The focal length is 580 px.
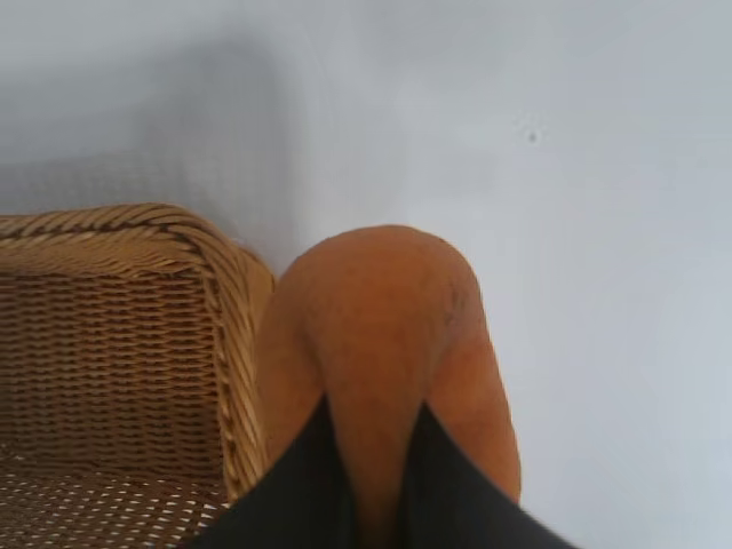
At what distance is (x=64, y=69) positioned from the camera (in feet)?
1.15

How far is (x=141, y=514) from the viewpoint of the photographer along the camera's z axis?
0.32m

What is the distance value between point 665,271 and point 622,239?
2.2cm

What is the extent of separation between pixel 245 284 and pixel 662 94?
7.70 inches

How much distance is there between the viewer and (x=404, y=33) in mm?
288

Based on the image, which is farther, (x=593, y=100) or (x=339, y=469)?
(x=593, y=100)

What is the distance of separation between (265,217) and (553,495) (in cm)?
20.0

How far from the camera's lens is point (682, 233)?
257 millimetres

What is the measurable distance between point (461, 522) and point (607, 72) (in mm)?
243

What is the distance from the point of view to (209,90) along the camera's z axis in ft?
1.05

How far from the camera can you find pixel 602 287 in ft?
0.88

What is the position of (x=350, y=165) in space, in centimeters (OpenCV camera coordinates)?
(-1.0, -4.9, 29.9)

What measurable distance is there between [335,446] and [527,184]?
0.695 ft

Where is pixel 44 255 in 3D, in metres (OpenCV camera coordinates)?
(-0.161, -0.003, 0.293)

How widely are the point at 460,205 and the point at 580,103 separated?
7.0cm

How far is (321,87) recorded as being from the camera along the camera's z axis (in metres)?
0.30

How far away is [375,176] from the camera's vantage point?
0.30m

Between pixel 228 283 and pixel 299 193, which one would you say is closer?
pixel 228 283

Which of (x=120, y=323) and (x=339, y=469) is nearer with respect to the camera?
(x=339, y=469)

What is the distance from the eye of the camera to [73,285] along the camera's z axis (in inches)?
14.08

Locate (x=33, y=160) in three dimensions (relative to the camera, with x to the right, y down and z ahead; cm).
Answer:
(-20.5, -6.2, 36.1)

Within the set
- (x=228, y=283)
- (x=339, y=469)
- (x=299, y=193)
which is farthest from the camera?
(x=299, y=193)

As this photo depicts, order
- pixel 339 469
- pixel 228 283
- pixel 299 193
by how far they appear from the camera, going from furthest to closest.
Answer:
pixel 299 193 > pixel 228 283 > pixel 339 469
